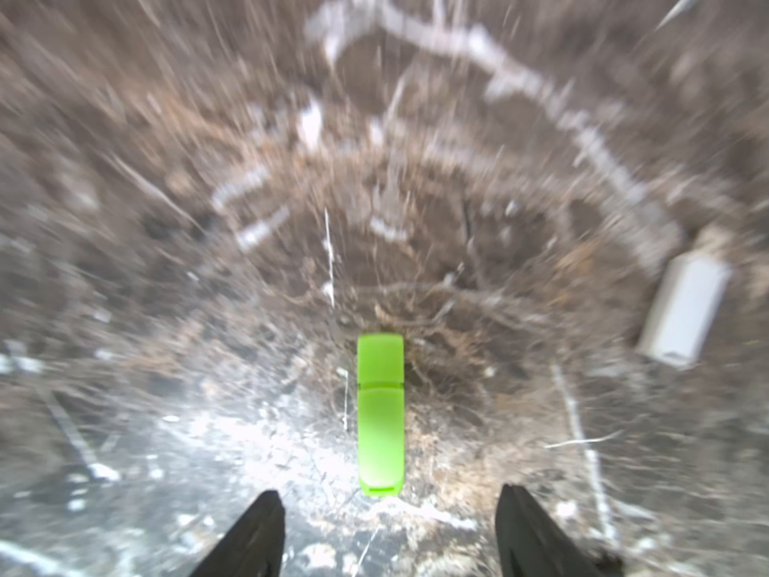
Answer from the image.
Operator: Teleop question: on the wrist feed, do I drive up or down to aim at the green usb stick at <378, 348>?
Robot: Up
